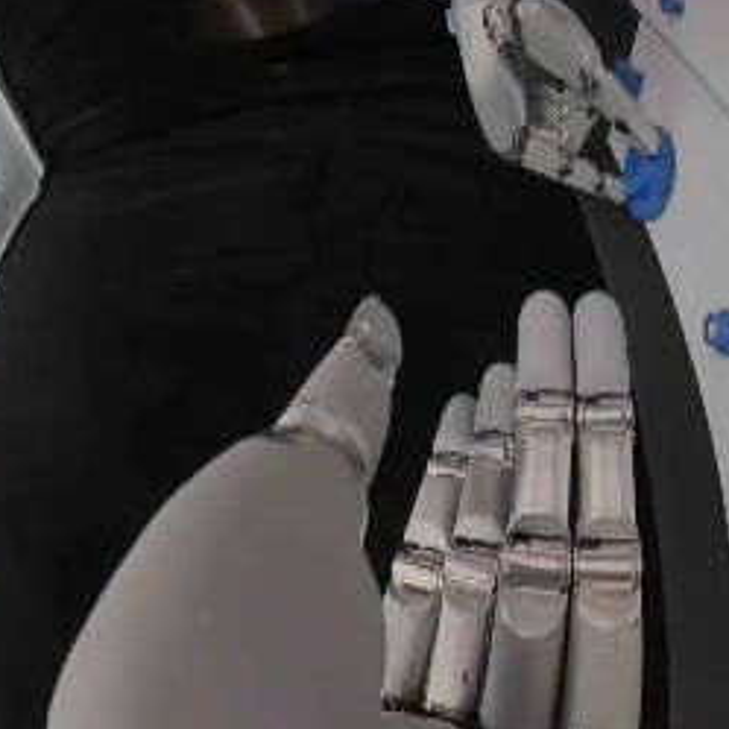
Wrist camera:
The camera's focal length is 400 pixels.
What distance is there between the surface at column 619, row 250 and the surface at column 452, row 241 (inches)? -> 22.6
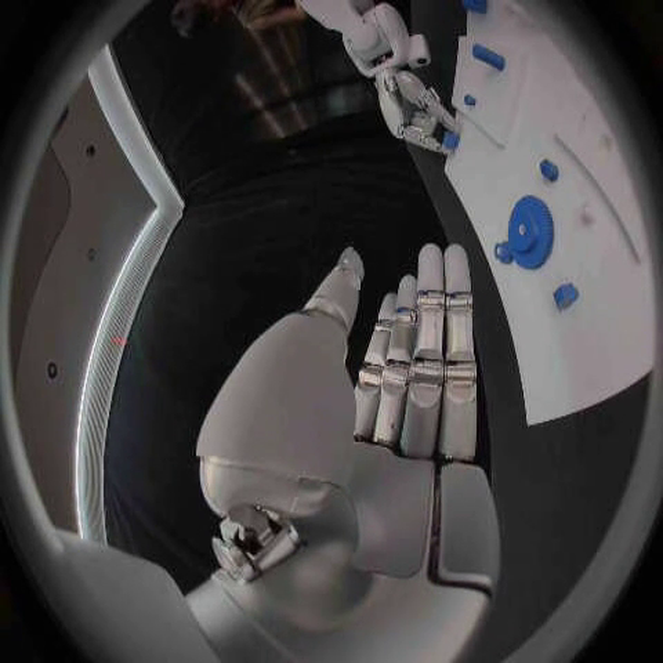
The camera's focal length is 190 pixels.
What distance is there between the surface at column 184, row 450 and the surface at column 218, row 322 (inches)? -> 17.7
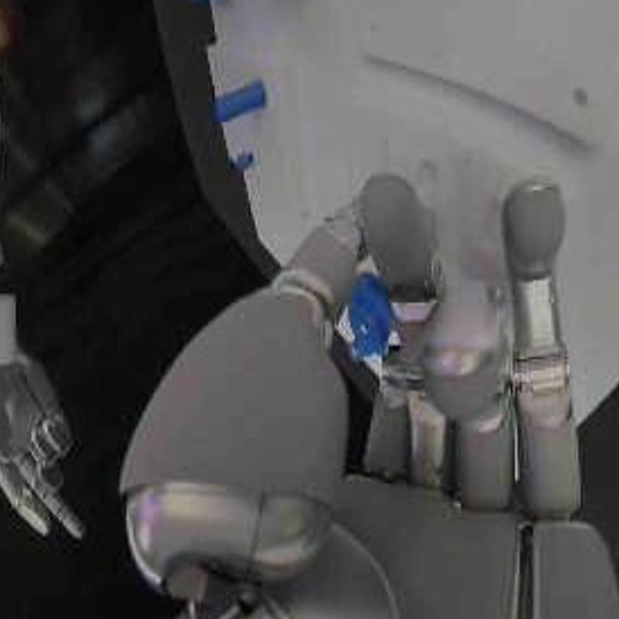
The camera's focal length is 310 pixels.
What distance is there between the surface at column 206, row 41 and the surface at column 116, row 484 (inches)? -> 31.9
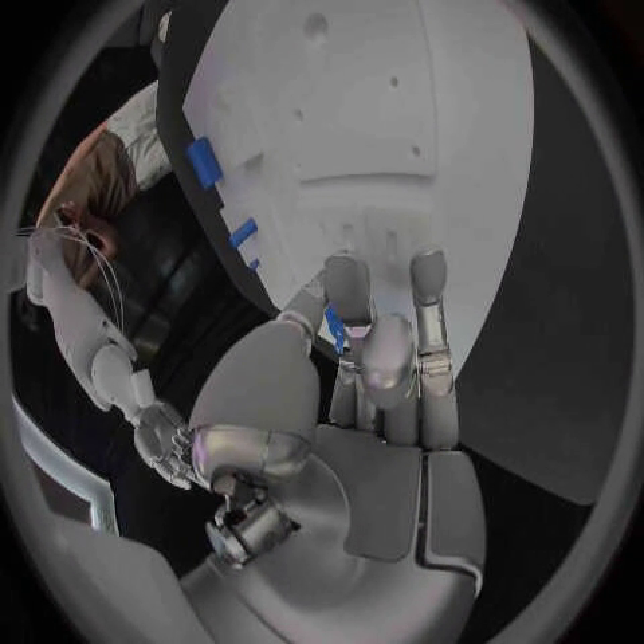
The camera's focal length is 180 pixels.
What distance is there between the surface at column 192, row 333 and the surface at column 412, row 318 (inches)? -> 57.8
